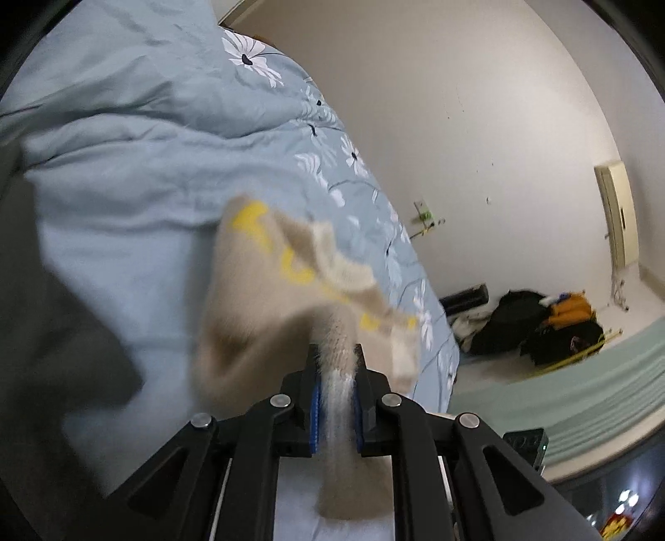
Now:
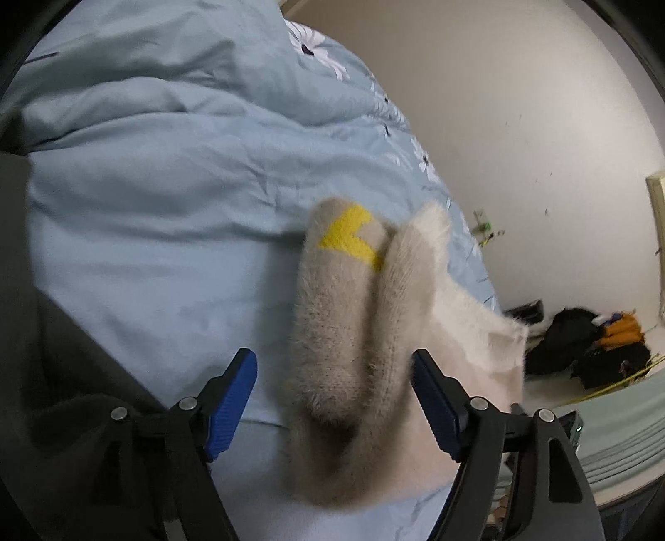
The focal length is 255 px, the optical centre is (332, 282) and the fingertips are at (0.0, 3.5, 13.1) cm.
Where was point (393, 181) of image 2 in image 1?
[293, 180]
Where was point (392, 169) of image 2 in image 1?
[293, 171]
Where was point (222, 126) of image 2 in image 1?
[159, 149]
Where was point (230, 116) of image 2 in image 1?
[166, 140]
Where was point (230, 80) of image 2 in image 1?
[168, 111]
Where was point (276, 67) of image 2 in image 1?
[206, 95]
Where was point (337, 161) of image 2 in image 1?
[242, 169]
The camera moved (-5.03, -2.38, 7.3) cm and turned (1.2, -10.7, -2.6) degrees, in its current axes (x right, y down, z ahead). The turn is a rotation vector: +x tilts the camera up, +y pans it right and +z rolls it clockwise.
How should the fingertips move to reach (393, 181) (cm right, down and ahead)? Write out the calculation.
Match in image 1: (293, 180)
Lens distortion: too large to triangulate
Depth by eye ≈ 22.8 cm
Right of the camera ≈ 5.9 cm
Down from the camera ≈ -9.8 cm
From the fingertips = (right, down, depth) − fingertips = (5.9, -9.8, 22.8) − (0.0, 3.5, 13.1) = (5.9, -13.3, 9.7) cm
Is that point where the fingertips would close? no
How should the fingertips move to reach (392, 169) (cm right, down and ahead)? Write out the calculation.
Match in image 1: (293, 171)
Lens distortion: too large to triangulate
Depth by eye ≈ 22.4 cm
Right of the camera ≈ 5.8 cm
Down from the camera ≈ -10.9 cm
From the fingertips = (right, down, depth) − fingertips = (5.8, -10.9, 22.4) − (0.0, 3.5, 13.1) = (5.8, -14.4, 9.3) cm
Is that point where the fingertips would close? no
